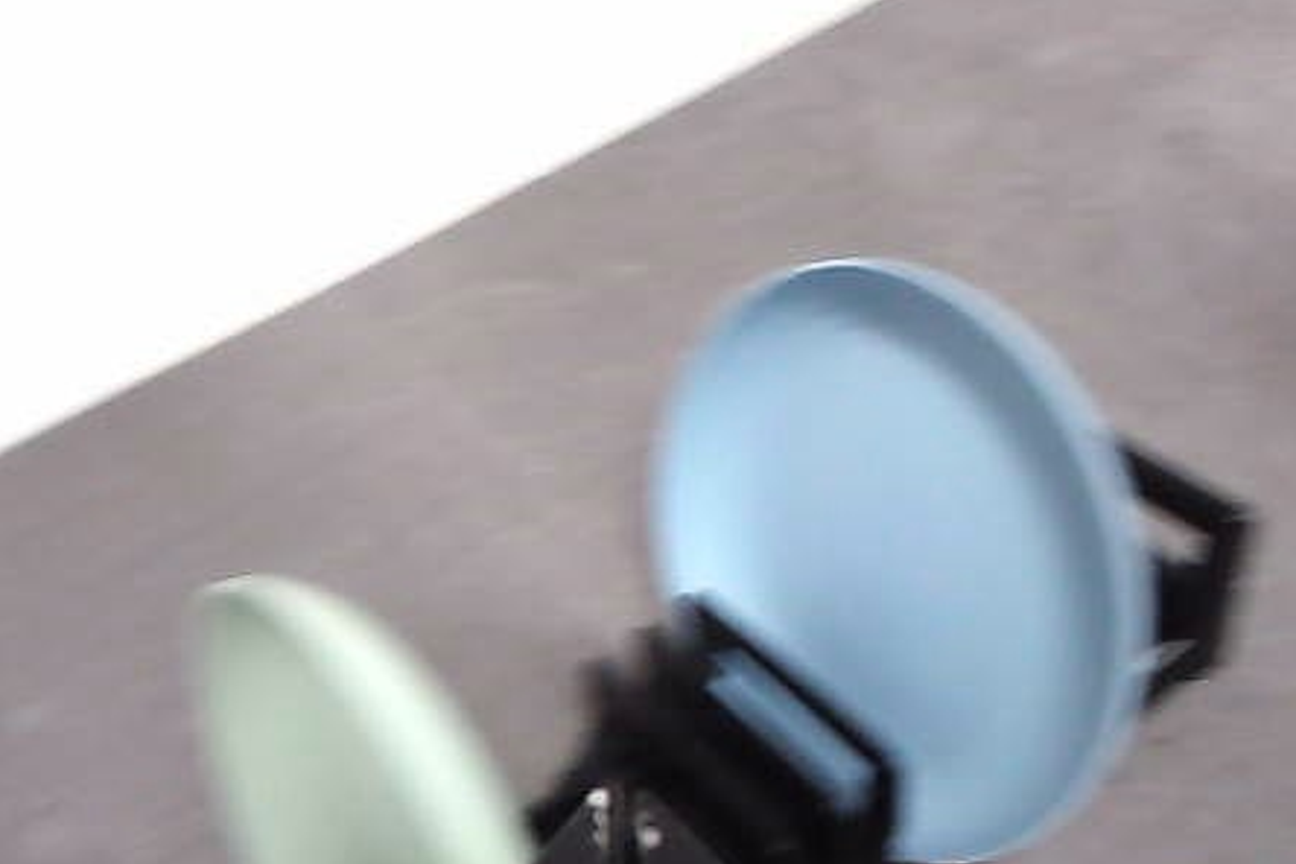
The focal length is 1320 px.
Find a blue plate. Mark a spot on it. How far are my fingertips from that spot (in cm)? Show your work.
Where the fingertips would meet: at (623, 838), depth ~ 13.3 cm
Blue plate: at (897, 494), depth ~ 46.0 cm
Ahead = object depth - fingertip depth = 46.0 - 13.3 = 32.7 cm
Right of the fingertips ~ 9.5 cm
Down from the fingertips ~ -5.4 cm
Total distance = sqrt(ahead**2 + right**2 + down**2) = sqrt(32.7**2 + 9.5**2 + (-5.4)**2) = 34.5 cm
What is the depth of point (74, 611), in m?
0.640
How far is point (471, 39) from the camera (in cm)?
77.1
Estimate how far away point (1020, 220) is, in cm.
74.2
